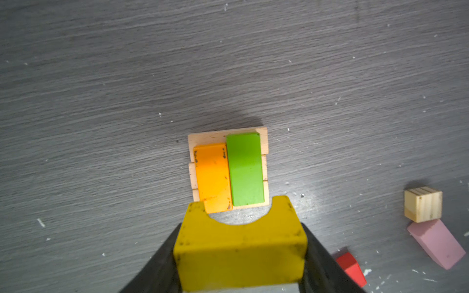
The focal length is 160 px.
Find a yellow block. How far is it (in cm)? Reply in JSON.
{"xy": [239, 251], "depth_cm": 6.7}
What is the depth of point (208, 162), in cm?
13.9
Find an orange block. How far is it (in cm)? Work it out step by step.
Location: (213, 174)
Edges: (209, 144), (216, 212)
Size in the image = √((216 - 209)² + (212 - 144)²) = 68 px
True size ≈ 5.7 cm
Depth = focal length × true size / size in the image = 160 × 5.7 / 68 = 13.4 cm
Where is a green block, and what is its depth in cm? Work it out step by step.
Location: (245, 170)
Edges: (242, 133), (248, 204)
Size in the image = √((248 - 242)² + (204 - 133)²) = 71 px
True size ≈ 5.9 cm
Depth = focal length × true size / size in the image = 160 × 5.9 / 71 = 13.3 cm
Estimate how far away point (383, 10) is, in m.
0.161
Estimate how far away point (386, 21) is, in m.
0.163
